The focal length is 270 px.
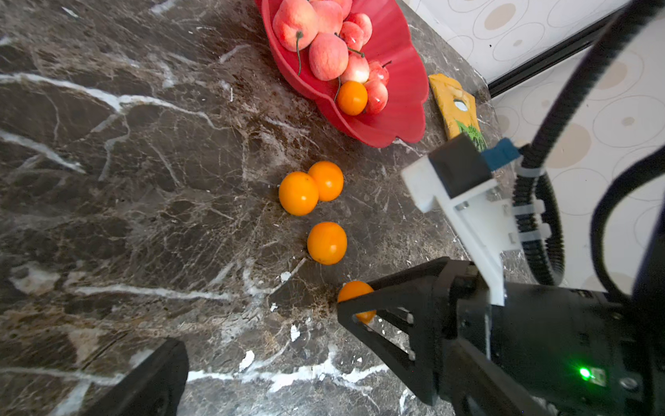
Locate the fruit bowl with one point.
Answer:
(392, 122)

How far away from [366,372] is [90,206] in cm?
23.4

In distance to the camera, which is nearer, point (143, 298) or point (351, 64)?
point (143, 298)

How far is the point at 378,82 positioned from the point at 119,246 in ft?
0.932

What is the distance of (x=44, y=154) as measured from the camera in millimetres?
131

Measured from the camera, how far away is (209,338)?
0.534ft

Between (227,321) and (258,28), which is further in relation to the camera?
(258,28)

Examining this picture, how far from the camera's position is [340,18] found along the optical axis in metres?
0.279

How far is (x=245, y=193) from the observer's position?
202 millimetres

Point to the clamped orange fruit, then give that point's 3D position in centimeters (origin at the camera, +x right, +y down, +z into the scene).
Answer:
(353, 288), at (1.6, 6.0, 21.7)

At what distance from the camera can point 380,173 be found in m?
0.327

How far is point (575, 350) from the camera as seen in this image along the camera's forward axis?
0.448ft

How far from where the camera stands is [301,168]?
247mm

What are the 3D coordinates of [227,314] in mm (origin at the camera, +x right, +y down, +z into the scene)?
(-70, 66, 173)

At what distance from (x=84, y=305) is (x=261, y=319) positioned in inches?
3.93

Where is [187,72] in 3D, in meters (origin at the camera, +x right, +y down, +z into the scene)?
(-0.110, -0.097, 0.194)

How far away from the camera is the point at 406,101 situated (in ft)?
1.107

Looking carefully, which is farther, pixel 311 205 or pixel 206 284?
pixel 311 205

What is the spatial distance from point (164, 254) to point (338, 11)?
0.270 metres
